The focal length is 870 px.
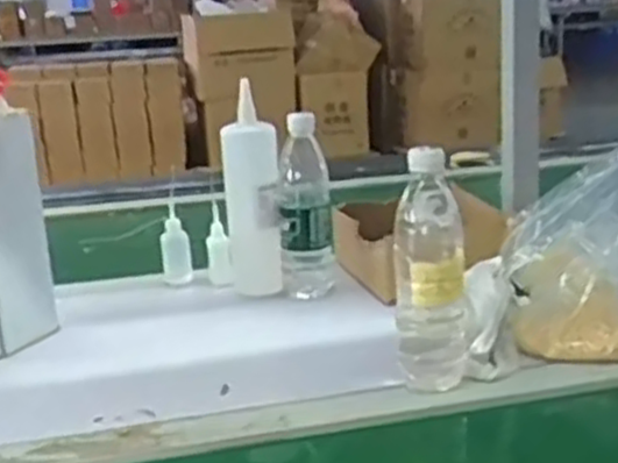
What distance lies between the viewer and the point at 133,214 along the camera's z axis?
1506 mm

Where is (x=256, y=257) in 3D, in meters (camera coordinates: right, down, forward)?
(-0.065, 0.033, 1.089)

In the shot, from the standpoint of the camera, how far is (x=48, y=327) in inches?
39.85

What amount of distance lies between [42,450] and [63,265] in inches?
24.76

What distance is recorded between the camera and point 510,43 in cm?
115.5

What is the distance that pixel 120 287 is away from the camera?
111.6 centimetres

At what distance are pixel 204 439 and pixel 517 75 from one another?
2.161 feet

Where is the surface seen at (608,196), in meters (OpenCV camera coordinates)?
(0.321, -0.038, 0.929)

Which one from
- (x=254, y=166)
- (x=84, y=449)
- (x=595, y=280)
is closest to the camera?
(x=84, y=449)

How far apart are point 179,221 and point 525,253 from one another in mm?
449

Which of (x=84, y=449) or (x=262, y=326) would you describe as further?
(x=262, y=326)

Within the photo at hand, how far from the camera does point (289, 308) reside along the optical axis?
106.5 cm

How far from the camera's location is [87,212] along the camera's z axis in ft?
5.009

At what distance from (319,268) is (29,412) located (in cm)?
36.2

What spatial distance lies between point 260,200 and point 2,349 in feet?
1.099

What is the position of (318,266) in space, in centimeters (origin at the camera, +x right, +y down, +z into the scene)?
(1.1, 4.2, 103.3)

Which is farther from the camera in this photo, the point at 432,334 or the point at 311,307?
the point at 311,307

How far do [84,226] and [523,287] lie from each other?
2.689 feet

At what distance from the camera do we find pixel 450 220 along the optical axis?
30.02 inches

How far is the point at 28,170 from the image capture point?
96.0 cm

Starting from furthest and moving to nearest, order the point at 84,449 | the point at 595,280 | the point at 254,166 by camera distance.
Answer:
the point at 254,166 → the point at 595,280 → the point at 84,449

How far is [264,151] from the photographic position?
104.4 cm

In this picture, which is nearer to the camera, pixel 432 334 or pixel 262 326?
pixel 432 334
